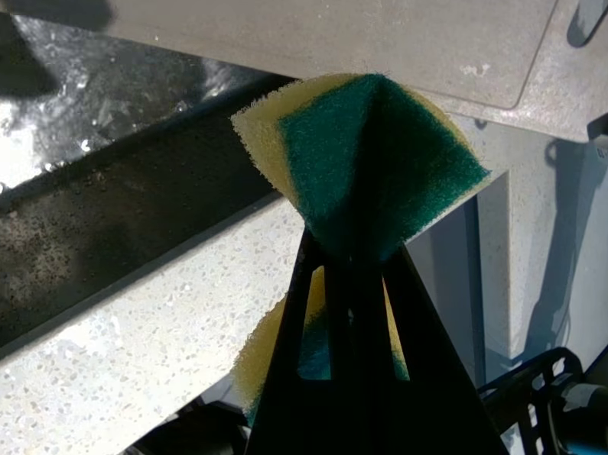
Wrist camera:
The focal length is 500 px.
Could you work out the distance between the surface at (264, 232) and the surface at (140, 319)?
9.5 centimeters
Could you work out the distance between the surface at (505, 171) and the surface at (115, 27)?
42.1 centimeters
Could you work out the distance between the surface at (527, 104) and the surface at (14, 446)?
34.4 centimeters
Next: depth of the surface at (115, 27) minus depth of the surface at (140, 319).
-4.2 centimeters
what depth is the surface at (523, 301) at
62.6 centimeters
